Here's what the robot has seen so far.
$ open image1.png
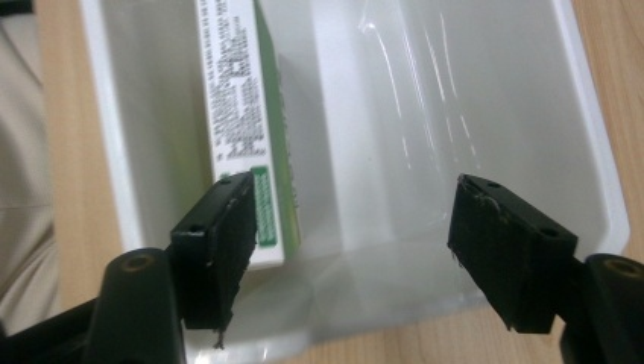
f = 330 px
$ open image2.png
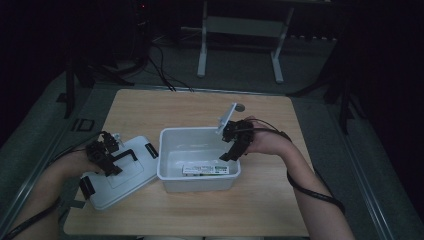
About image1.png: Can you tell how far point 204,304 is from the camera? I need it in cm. 7.3
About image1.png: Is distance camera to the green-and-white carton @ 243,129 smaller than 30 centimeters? yes
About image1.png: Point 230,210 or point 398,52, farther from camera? point 398,52
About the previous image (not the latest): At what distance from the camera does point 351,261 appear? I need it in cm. 24.3
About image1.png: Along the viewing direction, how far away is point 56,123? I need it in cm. 24.3
